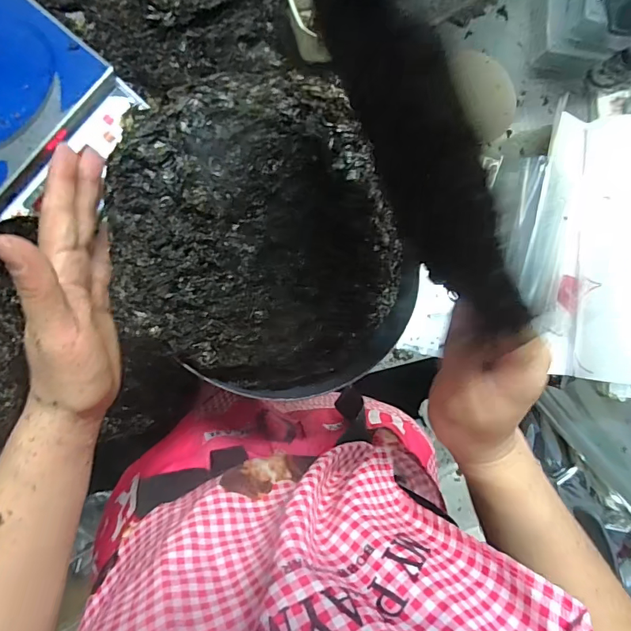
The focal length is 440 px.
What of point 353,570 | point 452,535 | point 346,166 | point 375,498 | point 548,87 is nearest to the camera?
point 353,570

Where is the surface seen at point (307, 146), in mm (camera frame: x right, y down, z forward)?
(-6, -122, 319)

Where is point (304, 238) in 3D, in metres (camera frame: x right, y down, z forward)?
(-0.008, -0.057, 0.329)

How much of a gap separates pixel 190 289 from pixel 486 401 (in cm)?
20.7

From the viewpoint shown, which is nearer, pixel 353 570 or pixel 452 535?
pixel 353 570

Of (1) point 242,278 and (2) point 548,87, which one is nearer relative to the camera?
(1) point 242,278

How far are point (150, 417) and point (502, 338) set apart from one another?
0.54 m

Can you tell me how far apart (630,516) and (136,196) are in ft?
4.21

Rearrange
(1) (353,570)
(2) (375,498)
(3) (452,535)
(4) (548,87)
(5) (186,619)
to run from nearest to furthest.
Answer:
1. (5) (186,619)
2. (1) (353,570)
3. (3) (452,535)
4. (2) (375,498)
5. (4) (548,87)

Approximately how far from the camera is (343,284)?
0.34 metres

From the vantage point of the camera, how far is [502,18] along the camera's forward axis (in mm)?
812

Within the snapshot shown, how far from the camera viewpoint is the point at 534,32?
32.66 inches

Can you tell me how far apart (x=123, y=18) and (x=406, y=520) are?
32.88 inches

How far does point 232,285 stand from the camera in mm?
322

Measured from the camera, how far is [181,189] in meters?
0.30

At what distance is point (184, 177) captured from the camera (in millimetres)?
304

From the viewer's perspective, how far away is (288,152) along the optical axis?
1.043 ft

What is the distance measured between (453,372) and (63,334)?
0.694 ft

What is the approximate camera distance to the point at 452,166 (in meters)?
0.87

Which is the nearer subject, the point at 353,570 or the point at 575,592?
the point at 353,570

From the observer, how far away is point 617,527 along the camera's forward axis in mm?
1033

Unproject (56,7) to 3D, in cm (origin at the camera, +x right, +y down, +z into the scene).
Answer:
(-40.8, -48.6, 69.8)

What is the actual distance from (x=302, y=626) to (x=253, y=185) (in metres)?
0.26
